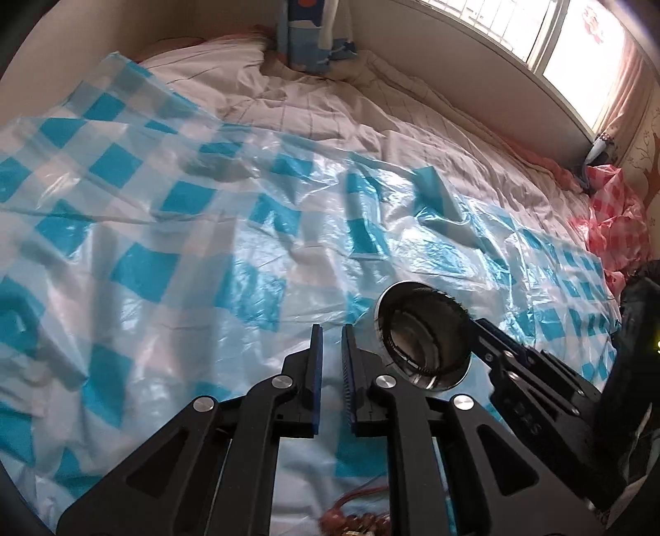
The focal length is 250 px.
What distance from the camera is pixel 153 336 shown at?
0.15 metres

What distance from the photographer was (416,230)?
1.101 ft

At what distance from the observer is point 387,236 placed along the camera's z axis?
31.1 centimetres

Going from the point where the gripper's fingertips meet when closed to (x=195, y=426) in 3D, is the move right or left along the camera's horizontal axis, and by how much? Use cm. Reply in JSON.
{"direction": "left", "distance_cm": 3.6}

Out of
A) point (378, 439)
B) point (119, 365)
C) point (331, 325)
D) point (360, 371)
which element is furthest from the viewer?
point (331, 325)

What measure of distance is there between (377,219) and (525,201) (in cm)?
61.3

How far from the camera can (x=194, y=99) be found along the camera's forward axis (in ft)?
1.07

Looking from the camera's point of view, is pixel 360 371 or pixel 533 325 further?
pixel 533 325

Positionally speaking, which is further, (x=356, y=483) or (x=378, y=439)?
(x=378, y=439)

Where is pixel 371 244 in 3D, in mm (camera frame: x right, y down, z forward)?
(49, -27, 288)

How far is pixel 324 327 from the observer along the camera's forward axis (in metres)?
0.21

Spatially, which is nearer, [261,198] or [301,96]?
[261,198]

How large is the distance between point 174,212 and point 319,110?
0.40 m

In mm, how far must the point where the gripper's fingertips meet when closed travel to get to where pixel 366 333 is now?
61

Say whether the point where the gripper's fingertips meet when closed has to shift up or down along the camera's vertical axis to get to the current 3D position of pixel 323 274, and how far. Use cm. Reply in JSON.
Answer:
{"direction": "up", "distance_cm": 2.9}

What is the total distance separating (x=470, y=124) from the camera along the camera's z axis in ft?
2.37

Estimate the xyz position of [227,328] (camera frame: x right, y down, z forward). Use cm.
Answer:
(-7.1, 4.3, 16.7)

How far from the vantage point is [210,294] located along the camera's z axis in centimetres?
18.3

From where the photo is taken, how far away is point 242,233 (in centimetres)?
23.3

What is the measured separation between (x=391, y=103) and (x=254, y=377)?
0.81 metres

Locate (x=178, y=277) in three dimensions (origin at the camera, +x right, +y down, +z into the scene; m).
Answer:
(-0.131, 0.008, 0.196)

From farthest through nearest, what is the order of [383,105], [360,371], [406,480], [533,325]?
[383,105], [533,325], [360,371], [406,480]

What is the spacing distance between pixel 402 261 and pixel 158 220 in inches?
11.00

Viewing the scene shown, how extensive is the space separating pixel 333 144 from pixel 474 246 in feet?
0.97

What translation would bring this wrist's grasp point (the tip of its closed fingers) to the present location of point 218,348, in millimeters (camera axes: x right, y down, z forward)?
(-74, 19, 24)

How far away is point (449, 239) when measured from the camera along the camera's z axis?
1.133 ft

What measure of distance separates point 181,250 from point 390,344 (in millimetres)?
201
